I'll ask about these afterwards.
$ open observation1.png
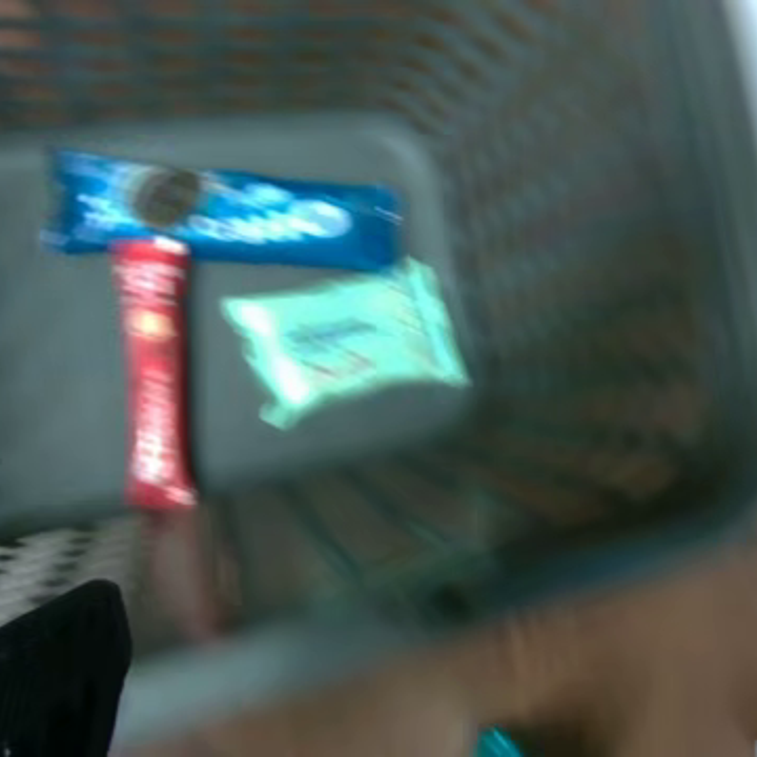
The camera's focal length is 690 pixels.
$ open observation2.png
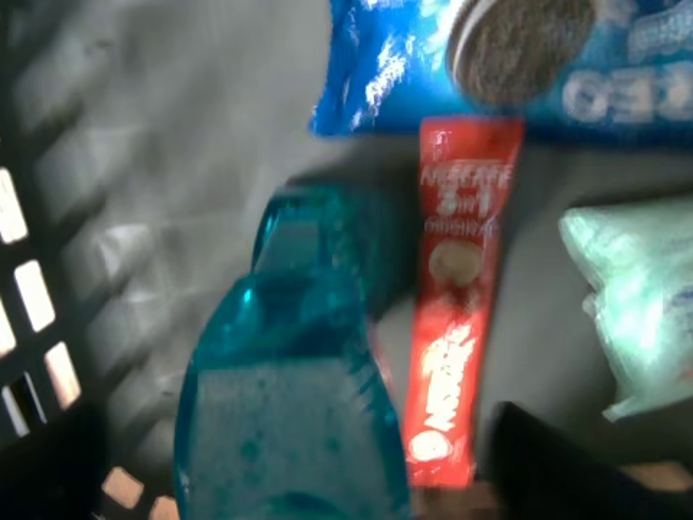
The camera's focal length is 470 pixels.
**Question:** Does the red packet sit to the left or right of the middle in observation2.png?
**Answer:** right

